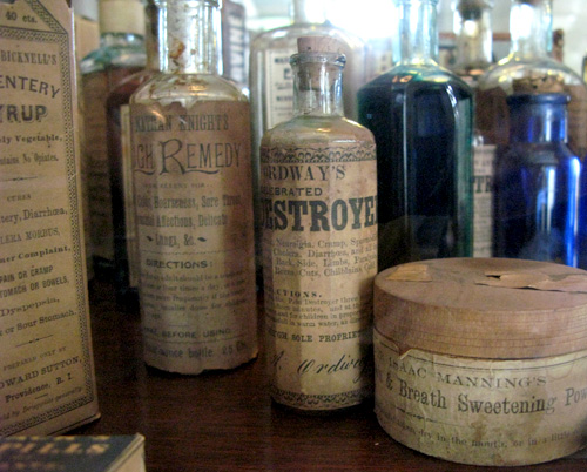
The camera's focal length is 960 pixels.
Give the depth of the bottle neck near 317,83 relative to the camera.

Approximately 35.5 cm.

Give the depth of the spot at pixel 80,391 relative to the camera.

Approximately 34.5 cm.

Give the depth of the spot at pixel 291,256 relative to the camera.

Approximately 35.0 cm.

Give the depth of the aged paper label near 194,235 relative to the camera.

Approximately 38.5 cm.

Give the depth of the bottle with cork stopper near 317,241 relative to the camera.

Approximately 34.6 cm.

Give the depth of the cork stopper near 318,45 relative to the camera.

Approximately 34.8 cm.

